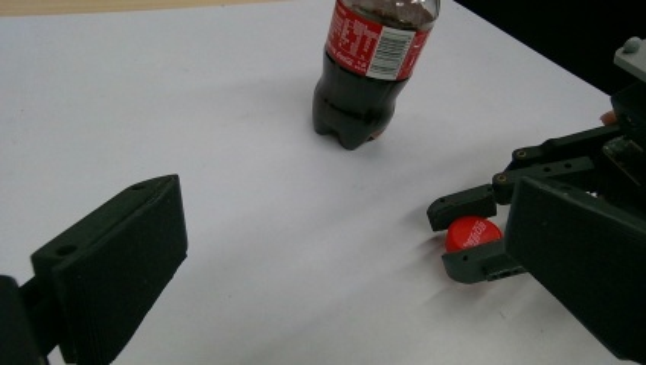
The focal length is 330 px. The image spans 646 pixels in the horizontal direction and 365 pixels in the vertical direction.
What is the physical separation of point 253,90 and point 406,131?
135mm

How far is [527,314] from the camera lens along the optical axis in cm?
19.7

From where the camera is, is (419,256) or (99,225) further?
(419,256)

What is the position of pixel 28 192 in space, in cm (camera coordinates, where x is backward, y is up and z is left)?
(-18.1, -0.5, 16.3)

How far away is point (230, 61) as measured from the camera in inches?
11.83

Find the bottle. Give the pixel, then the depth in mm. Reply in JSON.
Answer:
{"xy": [366, 75], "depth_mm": 210}

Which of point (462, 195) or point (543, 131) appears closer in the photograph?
point (462, 195)

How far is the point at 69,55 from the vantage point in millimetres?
261

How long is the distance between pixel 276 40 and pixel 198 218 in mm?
226

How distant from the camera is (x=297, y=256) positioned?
0.19 metres

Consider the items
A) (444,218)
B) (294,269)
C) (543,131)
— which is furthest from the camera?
(543,131)

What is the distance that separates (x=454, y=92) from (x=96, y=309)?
36.4 centimetres

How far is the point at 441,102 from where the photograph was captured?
0.33 metres

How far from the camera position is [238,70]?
0.29m

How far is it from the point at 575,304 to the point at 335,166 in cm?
18.0

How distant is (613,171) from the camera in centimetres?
17.0

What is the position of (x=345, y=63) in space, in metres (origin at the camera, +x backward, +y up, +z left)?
(-0.210, 0.076, -0.014)

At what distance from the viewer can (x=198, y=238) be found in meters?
0.18
